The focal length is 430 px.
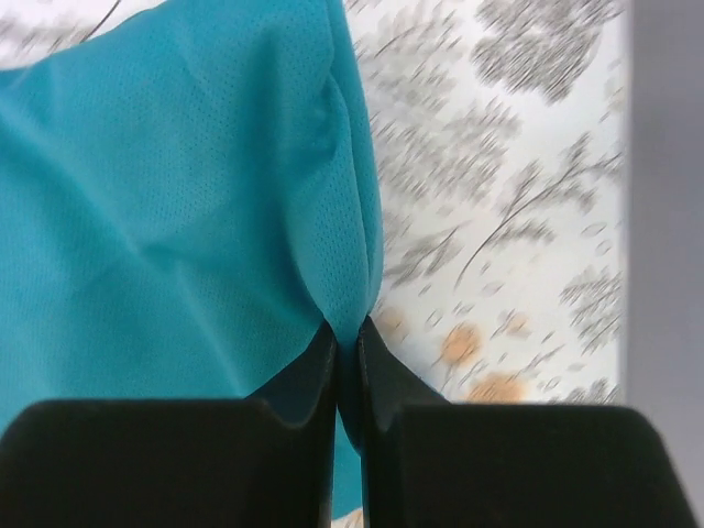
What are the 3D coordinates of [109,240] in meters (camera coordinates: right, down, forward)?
(-0.088, -0.010, 0.155)

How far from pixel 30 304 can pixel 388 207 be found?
0.142 meters

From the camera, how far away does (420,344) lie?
204 mm

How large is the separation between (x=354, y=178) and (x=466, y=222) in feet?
0.245

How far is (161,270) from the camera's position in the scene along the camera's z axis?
0.160m

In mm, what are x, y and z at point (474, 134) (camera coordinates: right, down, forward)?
(51, -56, 181)

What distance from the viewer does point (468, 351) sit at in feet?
0.688

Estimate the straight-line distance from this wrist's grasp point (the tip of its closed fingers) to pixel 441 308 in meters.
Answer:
0.067

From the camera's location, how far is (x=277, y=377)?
3.60 inches

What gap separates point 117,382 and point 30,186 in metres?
0.079

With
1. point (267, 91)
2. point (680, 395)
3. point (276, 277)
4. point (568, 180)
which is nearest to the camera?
point (267, 91)

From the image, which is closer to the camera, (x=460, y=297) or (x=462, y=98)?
(x=462, y=98)

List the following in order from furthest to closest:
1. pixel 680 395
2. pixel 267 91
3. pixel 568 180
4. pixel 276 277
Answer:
pixel 680 395 > pixel 568 180 > pixel 276 277 > pixel 267 91

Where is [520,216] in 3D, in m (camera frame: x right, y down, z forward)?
(0.076, -0.024, 0.195)

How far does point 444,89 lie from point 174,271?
0.127m

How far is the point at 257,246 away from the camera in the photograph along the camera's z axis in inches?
6.19

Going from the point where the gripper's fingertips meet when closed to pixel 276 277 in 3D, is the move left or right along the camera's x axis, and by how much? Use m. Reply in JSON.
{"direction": "left", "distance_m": 0.027}

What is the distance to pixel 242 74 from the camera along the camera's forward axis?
5.35 inches

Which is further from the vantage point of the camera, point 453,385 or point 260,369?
point 453,385

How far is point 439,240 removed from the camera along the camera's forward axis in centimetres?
19.1

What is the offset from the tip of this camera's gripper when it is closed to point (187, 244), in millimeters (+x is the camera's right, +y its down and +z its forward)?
(-58, -28, 7)

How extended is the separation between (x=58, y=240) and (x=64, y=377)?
5.6 centimetres

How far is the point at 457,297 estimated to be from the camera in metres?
0.201

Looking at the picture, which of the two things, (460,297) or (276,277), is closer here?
(276,277)

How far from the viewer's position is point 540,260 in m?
0.203

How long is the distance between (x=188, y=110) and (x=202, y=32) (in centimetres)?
2.4

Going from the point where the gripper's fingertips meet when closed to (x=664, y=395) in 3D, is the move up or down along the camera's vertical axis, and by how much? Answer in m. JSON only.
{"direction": "down", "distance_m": 0.052}
